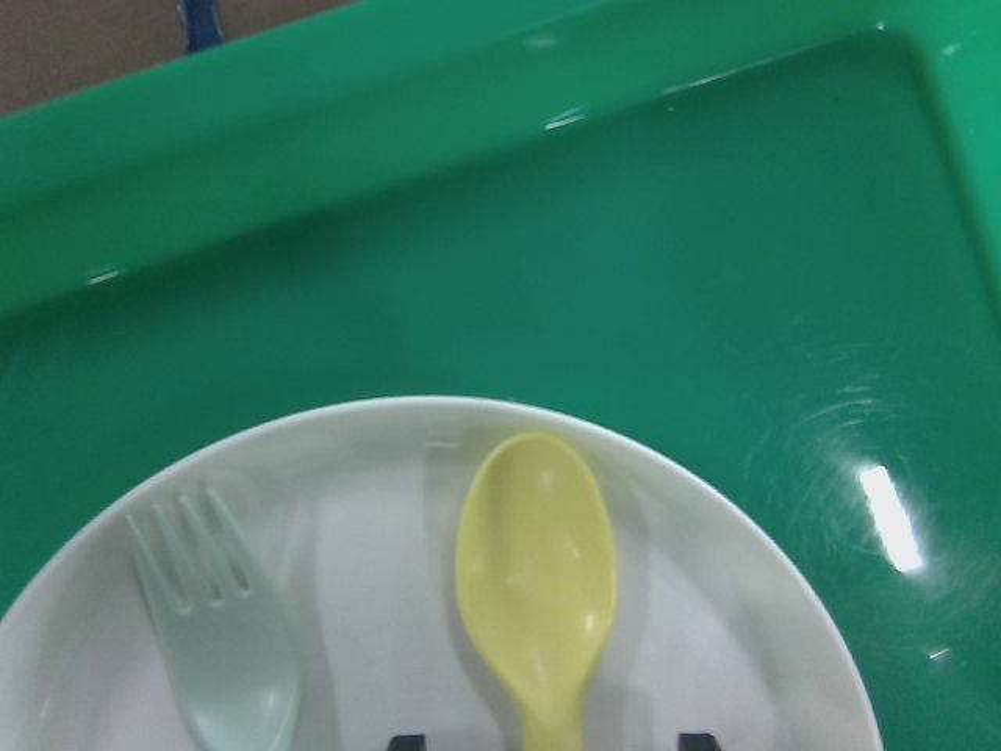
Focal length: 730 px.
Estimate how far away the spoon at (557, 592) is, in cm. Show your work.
Real size ≈ 3.5 cm
Edges: (457, 592), (615, 592)
Apparent size = 615 - 457 = 158 px
Depth = focal length × real size / apparent size = 730 × 3.5 / 158 = 16.2 cm
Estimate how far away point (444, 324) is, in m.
0.163
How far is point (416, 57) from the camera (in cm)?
13.6
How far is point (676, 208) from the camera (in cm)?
16.6
